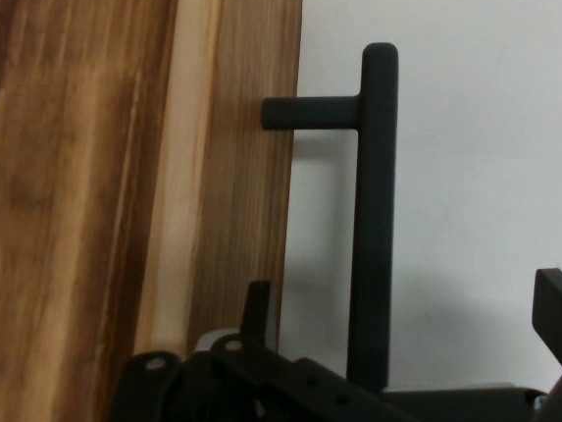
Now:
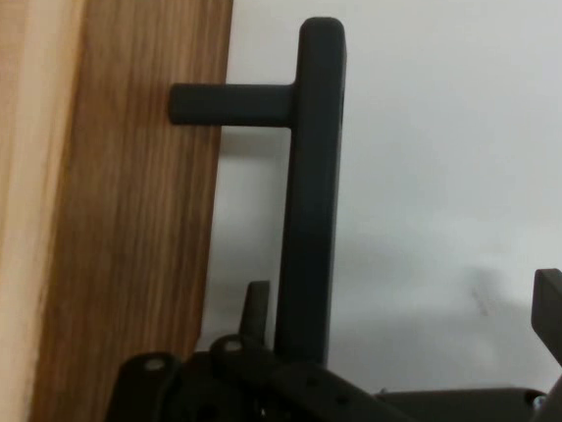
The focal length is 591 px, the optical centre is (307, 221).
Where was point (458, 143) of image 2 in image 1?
[539, 144]
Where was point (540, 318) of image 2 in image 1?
on the gripper
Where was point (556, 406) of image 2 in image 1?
on the gripper
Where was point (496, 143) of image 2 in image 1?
out of view
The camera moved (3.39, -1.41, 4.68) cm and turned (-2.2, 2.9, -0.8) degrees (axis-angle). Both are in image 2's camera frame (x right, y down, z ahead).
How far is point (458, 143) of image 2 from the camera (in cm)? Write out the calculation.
Same point in image 1: (539, 144)
Lens distortion: small
Corrected for the turn = (539, 144) rotated by (2.2, -2.9, 0.8) degrees = (507, 125)
Shift in x = 507 − 458 = 49 px
Pixels from centre = 507 − 307 = 200 px
Depth = (focal length × move right − pixels from centre × move ahead) / shift = (591 × 3.39 − 200 × 4.68) / 49 = (2003.49 − 936) / 49 = 1067.49 / 49 = 21.8 cm
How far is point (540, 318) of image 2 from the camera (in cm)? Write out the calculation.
Same point in image 1: it moves with the camera, so can't triangulate
Estimated depth ≈ 17.9 cm
